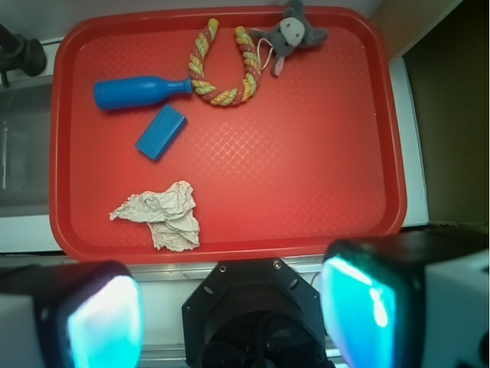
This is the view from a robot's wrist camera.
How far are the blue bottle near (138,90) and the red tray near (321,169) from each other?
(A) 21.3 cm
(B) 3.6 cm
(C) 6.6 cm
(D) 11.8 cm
A
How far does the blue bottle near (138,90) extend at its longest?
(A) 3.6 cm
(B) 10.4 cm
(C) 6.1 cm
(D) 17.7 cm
B
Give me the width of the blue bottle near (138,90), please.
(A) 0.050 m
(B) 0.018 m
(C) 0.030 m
C
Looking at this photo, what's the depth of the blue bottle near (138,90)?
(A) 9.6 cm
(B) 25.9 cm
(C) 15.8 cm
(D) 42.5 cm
B
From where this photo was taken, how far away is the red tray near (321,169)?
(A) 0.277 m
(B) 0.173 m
A
